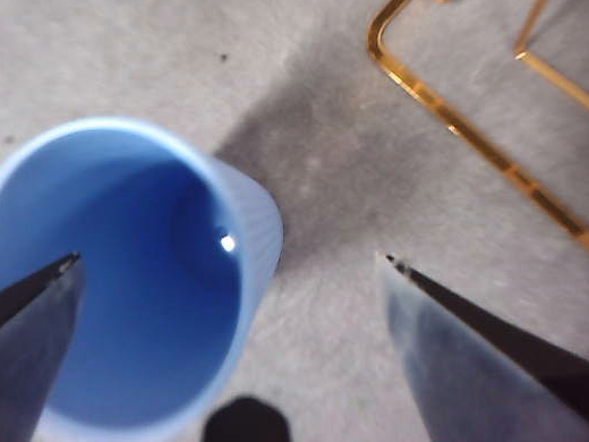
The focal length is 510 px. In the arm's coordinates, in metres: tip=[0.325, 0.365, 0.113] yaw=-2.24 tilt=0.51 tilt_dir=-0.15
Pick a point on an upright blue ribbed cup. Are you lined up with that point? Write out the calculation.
Upright blue ribbed cup: at (118, 272)
Spot straight below the gripper: (248, 263)
Error right in the picture ≈ -0.062 m
Error up in the picture ≈ -0.011 m
Picture right, in the arm's axes = (cos(yaw), sin(yaw)) = (cos(-2.24), sin(-2.24)) = (-0.620, -0.784)
Picture up, in the arm's axes = (-sin(yaw), cos(yaw)) = (0.784, -0.620)
Move = error right × picture right + error up × picture up = -0.062 × (-0.620, -0.784) + (-0.011) × (0.784, -0.620) = (0.030, 0.055) m
Target = tip + move = (0.325, 0.365) + (0.030, 0.055) = (0.355, 0.420) m
Distance to move = √(0.030² + 0.055²) = 0.063 m
Lined up (within 0.02 m)? 0.063 ≥ 0.02, so no
